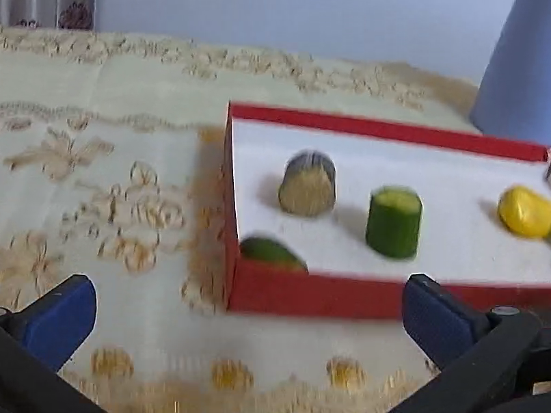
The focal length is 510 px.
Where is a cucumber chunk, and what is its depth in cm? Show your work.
Position in the image: (393, 221)
Edge pixels: (389, 258), (398, 186)
Size in pixels = sqrt((398 - 389)**2 + (258 - 186)**2) = 73 px
Physical size ~ 4.4 cm
Distance = focal length * physical size / size in pixels = 510 * 4.4 / 73 = 30.7 cm
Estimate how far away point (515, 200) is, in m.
0.344
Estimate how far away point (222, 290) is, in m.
0.256
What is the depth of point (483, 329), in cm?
9.4
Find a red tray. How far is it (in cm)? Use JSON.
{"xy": [476, 263], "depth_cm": 30.9}
